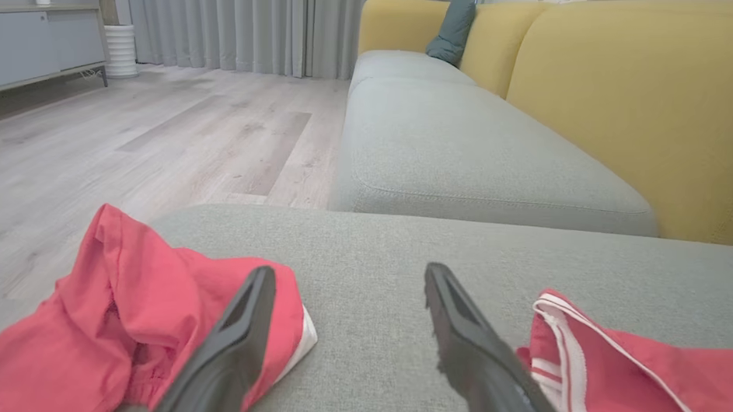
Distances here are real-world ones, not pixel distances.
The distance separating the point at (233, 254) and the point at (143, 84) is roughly three hundred one centimetres.
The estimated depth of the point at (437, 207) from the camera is sixty-three centimetres.
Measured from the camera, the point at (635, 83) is eighty-five centimetres away.
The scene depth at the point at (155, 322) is twenty centimetres.
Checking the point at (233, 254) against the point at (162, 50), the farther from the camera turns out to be the point at (162, 50).
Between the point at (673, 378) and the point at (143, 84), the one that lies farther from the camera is the point at (143, 84).
